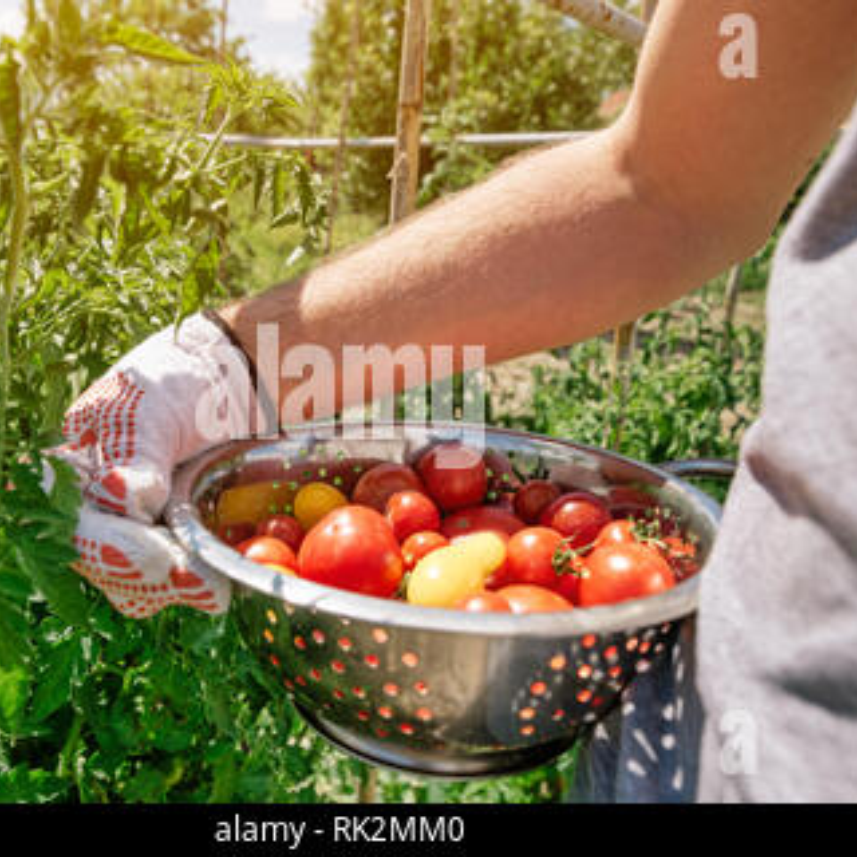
1. Okay, how far behind the metal colander seen at [429, 649] does the white knit glove seen at [145, 456] sit in cm?
10.1 centimetres
2. Okay, how far behind pixel [617, 684] does pixel [234, 504] sit in cm?
15.1 centimetres
3. What distance is the yellow tomato seen at [456, 571] from the camera at in cm?
66.4 centimetres
4. Let me know the depth of the red tomato seen at [352, 553]. Use cm.
67.6 centimetres
5. Compute the depth of pixel [686, 237] in camera coordinates. Use cm.
69.7 centimetres
6. Judging from the image, how far is the white knit glove seen at [145, 456] from the metal colander seen at [429, 649] in cm?
19.5 centimetres
